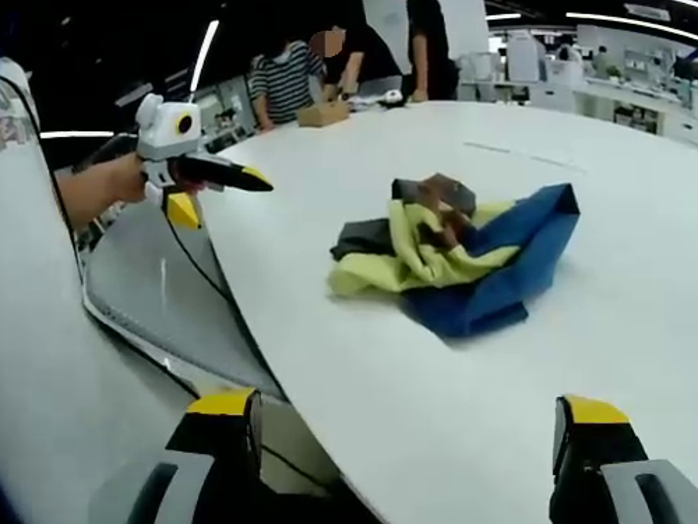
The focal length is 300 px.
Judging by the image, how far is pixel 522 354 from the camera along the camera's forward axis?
0.625 ft

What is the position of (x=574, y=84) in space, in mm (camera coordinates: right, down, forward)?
(1725, -1451, 1522)

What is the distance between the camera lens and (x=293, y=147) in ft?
3.28

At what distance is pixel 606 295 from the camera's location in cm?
19.7

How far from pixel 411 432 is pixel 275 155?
38.78 inches

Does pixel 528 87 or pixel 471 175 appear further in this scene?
pixel 528 87

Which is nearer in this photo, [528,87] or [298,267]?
[298,267]

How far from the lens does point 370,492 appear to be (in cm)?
14.6

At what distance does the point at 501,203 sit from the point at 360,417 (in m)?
0.25

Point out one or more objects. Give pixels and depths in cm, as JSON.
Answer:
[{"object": "cardboard box", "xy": [321, 112], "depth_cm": 119.7}]

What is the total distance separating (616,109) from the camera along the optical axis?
2610 mm

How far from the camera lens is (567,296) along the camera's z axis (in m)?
0.21

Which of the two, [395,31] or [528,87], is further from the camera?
[395,31]

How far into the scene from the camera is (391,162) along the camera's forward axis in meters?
0.60

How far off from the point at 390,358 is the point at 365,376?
1.00 inches

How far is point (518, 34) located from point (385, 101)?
166.9 centimetres

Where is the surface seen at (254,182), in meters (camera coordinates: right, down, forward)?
(-0.108, -0.087, 0.311)

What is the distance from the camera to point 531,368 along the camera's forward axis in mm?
179
